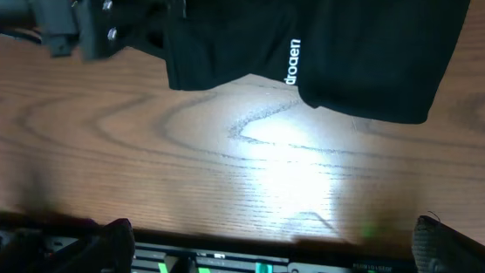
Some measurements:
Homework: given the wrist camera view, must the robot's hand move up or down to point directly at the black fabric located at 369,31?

Camera frame says up.

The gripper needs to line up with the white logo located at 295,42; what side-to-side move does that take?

Close to 2.2 centimeters to the right.

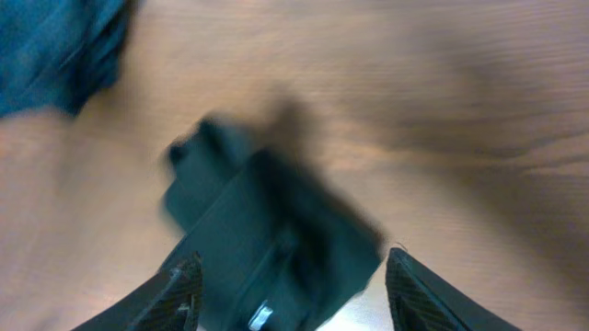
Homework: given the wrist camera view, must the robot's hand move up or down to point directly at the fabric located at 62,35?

Camera frame says up.

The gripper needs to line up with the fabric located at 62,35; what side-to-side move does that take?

Close to 28.8 centimeters to the left.

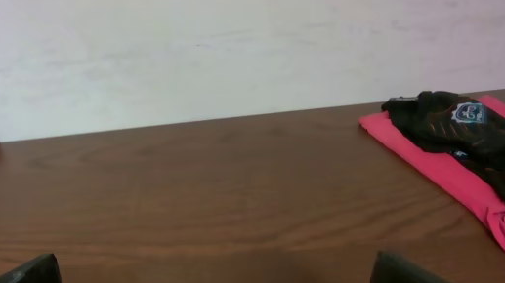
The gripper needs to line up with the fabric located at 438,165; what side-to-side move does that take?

Close to 26.9 centimeters to the right.

